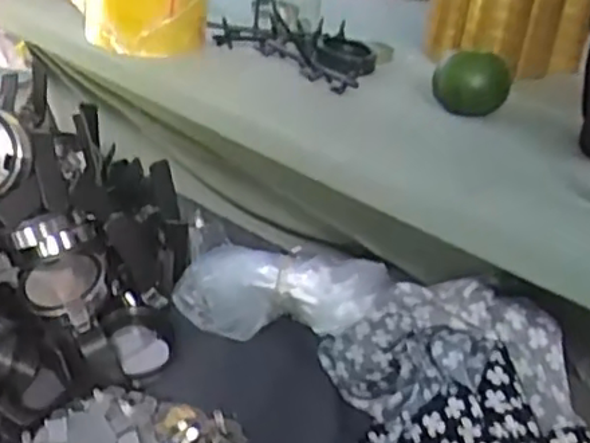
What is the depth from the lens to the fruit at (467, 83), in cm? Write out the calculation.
Opposite edges: (431, 82), (512, 82)
Physical span across the view ≈ 7.8 cm
Span in the image = 512 - 431 = 81 px
Focal length ≈ 780 px
Depth = focal length × physical span / span in the image = 780 × 7.8 / 81 = 75.1 cm
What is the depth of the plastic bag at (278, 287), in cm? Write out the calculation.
Opposite edges: (175, 286), (373, 308)
Physical span across the view ≈ 18.2 cm
Span in the image = √((373 - 175)² + (308 - 286)²) = 199 px
Depth = focal length × physical span / span in the image = 780 × 18.2 / 199 = 71.3 cm
